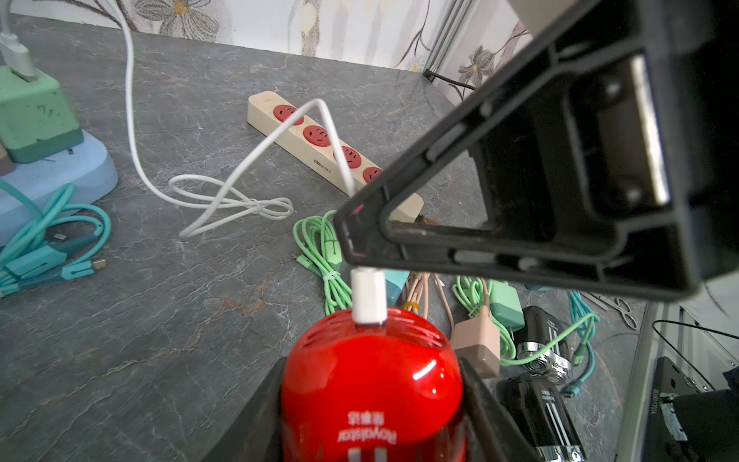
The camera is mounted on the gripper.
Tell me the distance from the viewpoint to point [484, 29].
64.2 cm.
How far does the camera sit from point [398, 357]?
6.5 cm.
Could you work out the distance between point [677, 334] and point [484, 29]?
70.5 cm.
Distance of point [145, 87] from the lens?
29.6 cm.
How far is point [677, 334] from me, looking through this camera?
43.6 cm.
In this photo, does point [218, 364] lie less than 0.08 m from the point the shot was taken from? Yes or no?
No.
